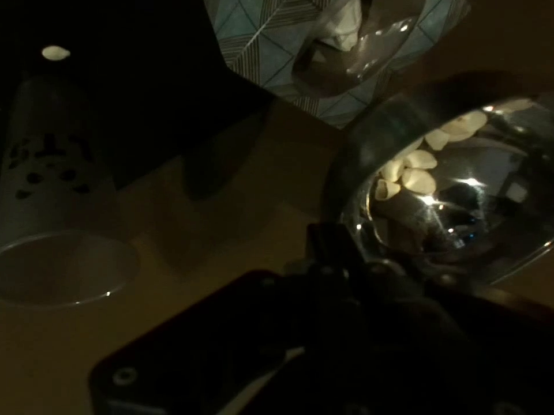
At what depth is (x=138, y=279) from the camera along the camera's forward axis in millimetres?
433

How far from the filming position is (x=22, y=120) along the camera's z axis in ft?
1.02

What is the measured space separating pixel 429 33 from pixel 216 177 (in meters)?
0.25

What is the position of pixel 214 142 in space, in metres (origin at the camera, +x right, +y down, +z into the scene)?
(-0.069, -0.072, 0.463)

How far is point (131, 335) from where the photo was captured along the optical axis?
41.6 cm

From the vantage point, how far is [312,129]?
419 mm

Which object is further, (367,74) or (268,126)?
(268,126)

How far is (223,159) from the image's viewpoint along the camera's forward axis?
0.45 meters

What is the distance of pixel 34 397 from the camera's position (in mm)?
437

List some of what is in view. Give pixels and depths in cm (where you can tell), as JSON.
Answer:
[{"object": "tall cup", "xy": [55, 216], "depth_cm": 24.3}, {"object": "silver bowl", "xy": [499, 190]}]

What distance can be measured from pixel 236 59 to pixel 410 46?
0.12 metres

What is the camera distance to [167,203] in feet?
1.49

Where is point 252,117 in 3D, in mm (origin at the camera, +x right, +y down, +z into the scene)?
(-27, -98, 457)

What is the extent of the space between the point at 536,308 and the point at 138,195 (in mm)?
429

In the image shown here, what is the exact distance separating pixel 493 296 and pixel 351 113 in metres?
0.21

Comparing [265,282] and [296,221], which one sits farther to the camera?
[296,221]

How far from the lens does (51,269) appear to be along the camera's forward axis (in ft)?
1.00

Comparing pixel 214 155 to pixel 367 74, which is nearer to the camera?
pixel 367 74
